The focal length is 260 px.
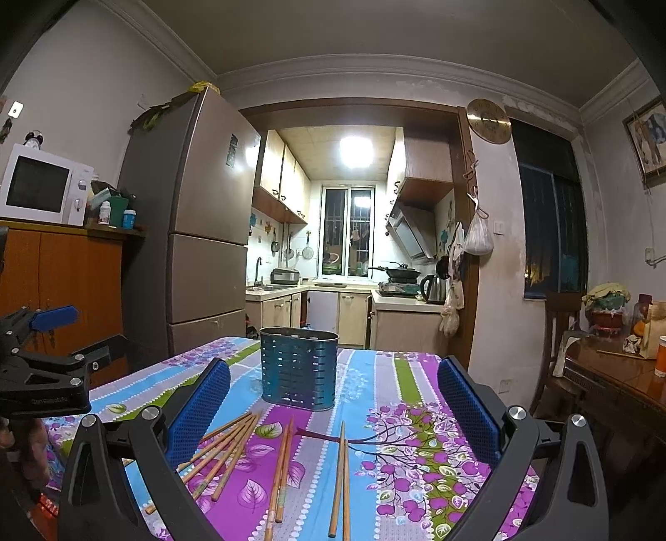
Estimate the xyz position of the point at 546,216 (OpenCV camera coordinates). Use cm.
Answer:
(150.8, -47.2, 128.6)

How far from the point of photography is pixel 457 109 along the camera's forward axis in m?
1.262

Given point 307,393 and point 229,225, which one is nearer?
point 307,393

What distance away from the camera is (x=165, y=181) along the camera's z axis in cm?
84.1

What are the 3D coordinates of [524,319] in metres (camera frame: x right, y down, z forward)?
(1.206, 0.223, 1.262)

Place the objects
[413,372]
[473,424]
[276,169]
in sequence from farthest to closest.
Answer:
[276,169]
[413,372]
[473,424]

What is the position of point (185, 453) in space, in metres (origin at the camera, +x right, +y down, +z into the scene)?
(-0.054, 0.063, 0.068)

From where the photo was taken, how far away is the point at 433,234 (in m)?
2.182

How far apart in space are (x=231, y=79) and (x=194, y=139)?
4.006ft

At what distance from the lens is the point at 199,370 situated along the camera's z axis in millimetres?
557

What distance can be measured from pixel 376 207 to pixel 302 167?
1204 millimetres

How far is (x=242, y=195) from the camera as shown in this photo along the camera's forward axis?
124.1 cm

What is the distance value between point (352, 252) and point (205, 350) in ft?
10.276

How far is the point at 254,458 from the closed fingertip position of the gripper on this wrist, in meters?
0.271

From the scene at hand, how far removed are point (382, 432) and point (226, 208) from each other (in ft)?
3.726

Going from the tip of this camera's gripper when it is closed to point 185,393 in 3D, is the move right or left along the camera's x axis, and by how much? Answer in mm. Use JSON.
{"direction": "left", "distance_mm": 60}

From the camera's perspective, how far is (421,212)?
2.197 meters

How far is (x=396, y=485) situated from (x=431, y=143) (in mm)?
1957

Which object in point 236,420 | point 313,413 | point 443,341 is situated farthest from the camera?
point 443,341

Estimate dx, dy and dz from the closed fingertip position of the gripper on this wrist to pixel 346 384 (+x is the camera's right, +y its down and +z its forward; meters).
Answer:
(0.033, 0.193, 0.425)

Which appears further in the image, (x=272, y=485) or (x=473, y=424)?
(x=272, y=485)

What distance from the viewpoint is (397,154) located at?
200.6 cm

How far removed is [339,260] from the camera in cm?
371.6

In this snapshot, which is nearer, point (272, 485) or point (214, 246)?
point (272, 485)

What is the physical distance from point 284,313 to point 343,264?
1.663 meters

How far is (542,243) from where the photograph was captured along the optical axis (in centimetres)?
129.2

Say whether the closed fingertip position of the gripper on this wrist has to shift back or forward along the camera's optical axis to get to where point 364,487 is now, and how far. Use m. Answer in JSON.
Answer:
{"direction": "forward", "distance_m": 0.104}
